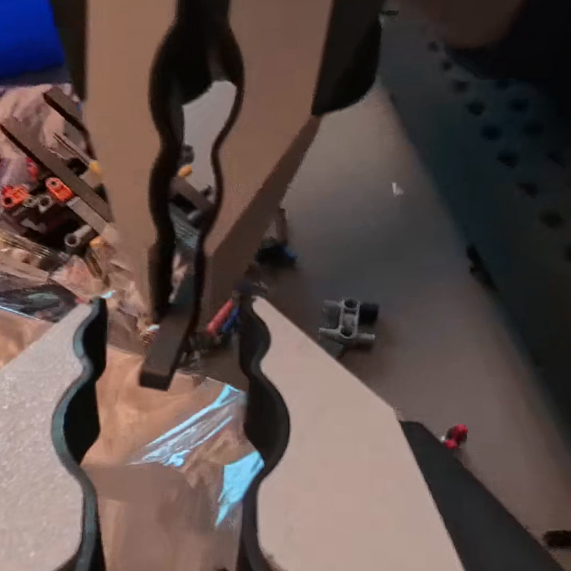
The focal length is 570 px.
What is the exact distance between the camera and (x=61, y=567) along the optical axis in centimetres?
6.2

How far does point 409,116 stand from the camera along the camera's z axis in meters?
0.367

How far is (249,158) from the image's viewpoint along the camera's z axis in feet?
0.506

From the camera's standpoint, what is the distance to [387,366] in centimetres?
26.2

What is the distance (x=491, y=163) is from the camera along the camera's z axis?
31.4 cm

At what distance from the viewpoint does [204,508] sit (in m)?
0.215

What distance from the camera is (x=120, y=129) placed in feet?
0.506

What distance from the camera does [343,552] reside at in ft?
0.232
